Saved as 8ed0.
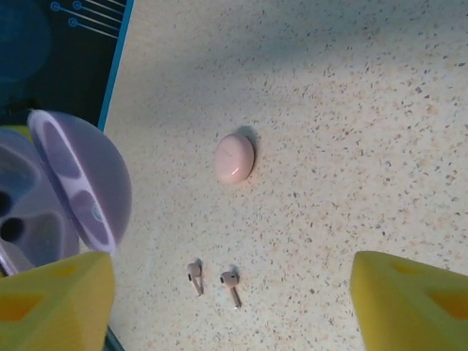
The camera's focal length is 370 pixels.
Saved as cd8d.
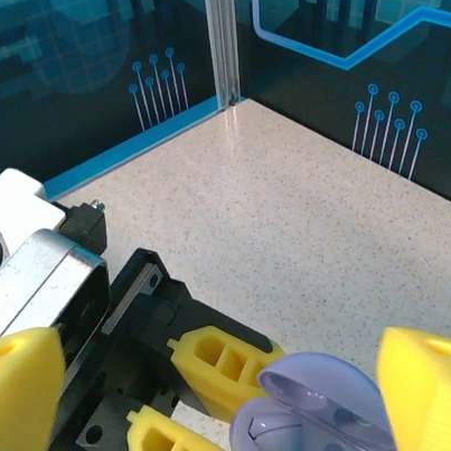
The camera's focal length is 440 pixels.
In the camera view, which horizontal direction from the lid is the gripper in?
Left
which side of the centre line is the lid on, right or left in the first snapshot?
Left
